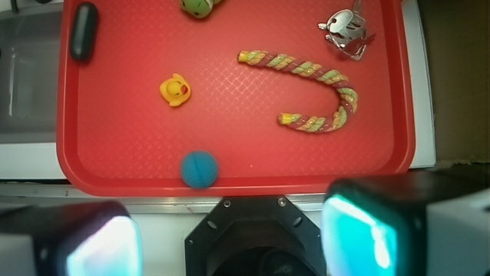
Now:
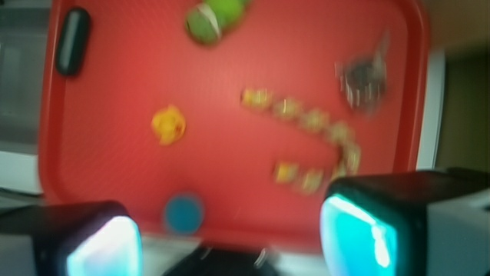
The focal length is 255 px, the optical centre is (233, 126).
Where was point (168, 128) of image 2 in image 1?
[175, 92]
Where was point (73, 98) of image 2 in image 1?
[86, 82]
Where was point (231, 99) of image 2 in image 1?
[229, 63]
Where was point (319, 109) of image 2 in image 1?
[311, 62]
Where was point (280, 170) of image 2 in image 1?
[284, 120]
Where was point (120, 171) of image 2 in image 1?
[134, 141]
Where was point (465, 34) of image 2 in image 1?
out of view
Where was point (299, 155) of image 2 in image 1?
[299, 105]
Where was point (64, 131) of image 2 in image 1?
[80, 113]
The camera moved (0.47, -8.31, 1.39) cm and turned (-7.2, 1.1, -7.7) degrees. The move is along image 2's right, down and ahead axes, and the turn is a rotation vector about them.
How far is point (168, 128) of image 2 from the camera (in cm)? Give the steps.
In image 1: (175, 92)
Lens distortion: small
Without the rotation = (175, 92) rotated by (7.2, -1.1, 7.7) degrees = (176, 50)
Shift in y = 50 − 128 = -78 px
Pixels from centre = 50 − 126 = -76 px
Depth = (focal length × move down − pixels from centre × move ahead) / shift = (255 × (-8.31) − (-76) × 1.39) / (-78) = (-2119.05 − (-105.64)) / (-78) = -2013.41 / (-78) = 25.8 cm
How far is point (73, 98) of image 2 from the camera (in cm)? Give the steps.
In image 1: (86, 82)
Lens distortion: too large to triangulate
Estimated depth ≈ 27.1 cm
